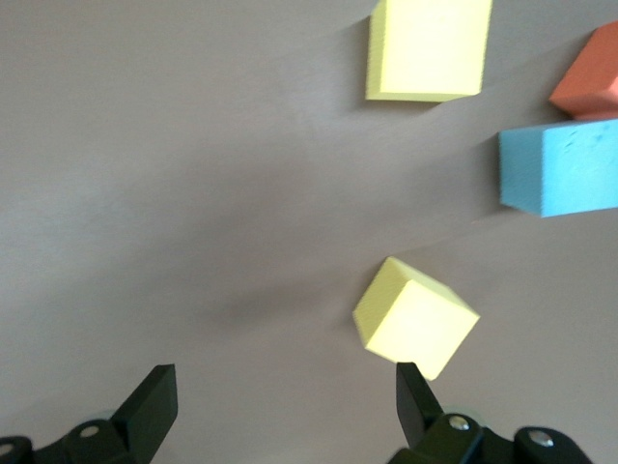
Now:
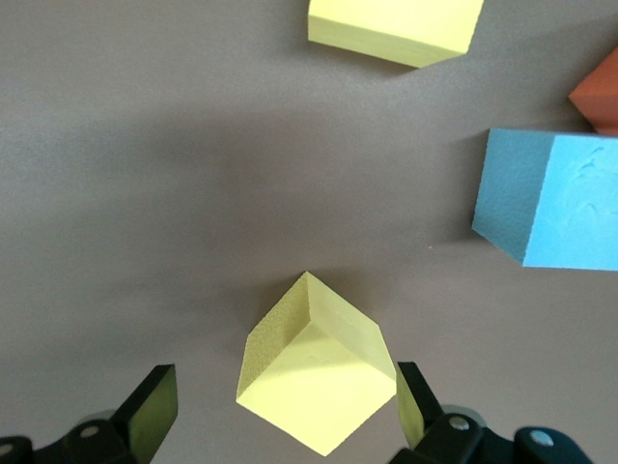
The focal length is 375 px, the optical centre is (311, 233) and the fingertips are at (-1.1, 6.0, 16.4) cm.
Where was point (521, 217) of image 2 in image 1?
[534, 186]
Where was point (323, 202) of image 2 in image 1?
[392, 205]
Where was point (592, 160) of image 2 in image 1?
[572, 140]
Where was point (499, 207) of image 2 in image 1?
[517, 183]
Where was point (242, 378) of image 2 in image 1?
[365, 333]
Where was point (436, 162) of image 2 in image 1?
[467, 162]
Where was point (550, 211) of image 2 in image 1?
[553, 177]
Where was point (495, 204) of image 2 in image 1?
[514, 181]
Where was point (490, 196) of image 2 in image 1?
[509, 177]
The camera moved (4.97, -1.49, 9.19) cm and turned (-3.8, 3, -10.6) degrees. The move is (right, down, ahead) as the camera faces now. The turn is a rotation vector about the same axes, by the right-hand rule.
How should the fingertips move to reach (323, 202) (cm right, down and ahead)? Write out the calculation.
Match in image 1: (392, 205)
Lens distortion: small
With the camera's turn undone = (392, 205) rotated by (3.8, -3, 10.6) degrees = (378, 194)
Parallax in x = 378 - 323 = 55 px
Pixels from centre = 378 - 311 = 67 px
Depth = (focal length × move right - pixels from centre × move ahead) / parallax = (375 × 4.97 - 67 × 9.19) / 55 = (1863.75 - 615.73) / 55 = 1248.02 / 55 = 22.7 cm
Right of the camera = (x - centre x) × depth / focal length = (323 - 311) × 22.7 / 375 = 0.7 cm
Down from the camera = (y - centre y) × depth / focal length = (202 - 233) × 22.7 / 375 = -1.9 cm
From the fingertips = (right, down, depth) - fingertips = (0.7, -1.9, 22.7) - (-1.1, 6.0, 16.4) = (1.8, -7.9, 6.3) cm
Would the fingertips close on that exact spot? no
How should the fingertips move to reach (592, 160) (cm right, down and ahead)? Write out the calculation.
Match in image 1: (572, 140)
Lens distortion: small, but the point shifts too little to triangulate reliably
Estimated depth ≈ 15.5 cm
Right of the camera ≈ 11.8 cm
Down from the camera ≈ -3.0 cm
From the fingertips = (right, down, depth) - fingertips = (11.8, -3.0, 15.5) - (-1.1, 6.0, 16.4) = (12.9, -9.0, -0.9) cm
Would the fingertips close on that exact spot? no
